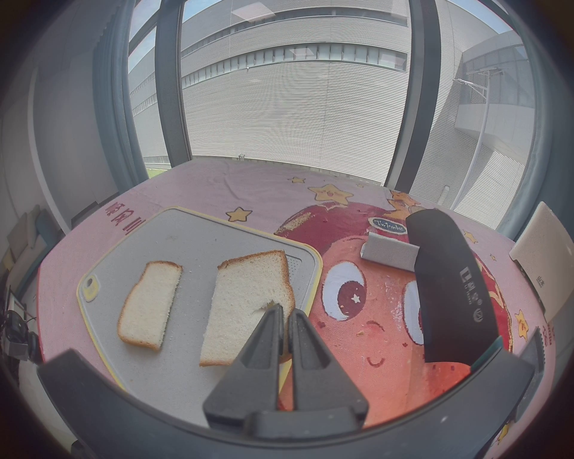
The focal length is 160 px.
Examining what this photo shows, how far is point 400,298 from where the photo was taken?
4.69 inches

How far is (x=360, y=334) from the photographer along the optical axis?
0.098 metres

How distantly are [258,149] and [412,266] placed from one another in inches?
36.26

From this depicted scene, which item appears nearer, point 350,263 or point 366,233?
point 350,263

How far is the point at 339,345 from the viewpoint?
0.094 m

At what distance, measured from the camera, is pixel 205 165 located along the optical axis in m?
0.403

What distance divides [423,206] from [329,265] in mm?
297

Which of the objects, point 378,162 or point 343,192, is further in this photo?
point 378,162

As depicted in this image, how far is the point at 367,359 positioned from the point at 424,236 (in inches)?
5.10

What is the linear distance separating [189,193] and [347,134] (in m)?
0.679

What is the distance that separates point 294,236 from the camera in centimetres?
18.4

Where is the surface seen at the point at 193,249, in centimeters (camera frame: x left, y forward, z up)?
(10.0, 15.3, -2.1)

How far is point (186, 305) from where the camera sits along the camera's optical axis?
0.095m

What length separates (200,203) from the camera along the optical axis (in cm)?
23.6

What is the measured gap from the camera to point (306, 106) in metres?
0.603

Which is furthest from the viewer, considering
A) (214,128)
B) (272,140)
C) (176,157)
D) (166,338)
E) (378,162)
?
(176,157)

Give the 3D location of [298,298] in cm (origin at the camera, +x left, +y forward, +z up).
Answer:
(-1.0, 12.1, -5.6)

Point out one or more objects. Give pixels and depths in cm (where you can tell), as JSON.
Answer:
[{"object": "black-bladed knife", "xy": [450, 293]}, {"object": "small pale block", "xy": [389, 251], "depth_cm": 14.3}]
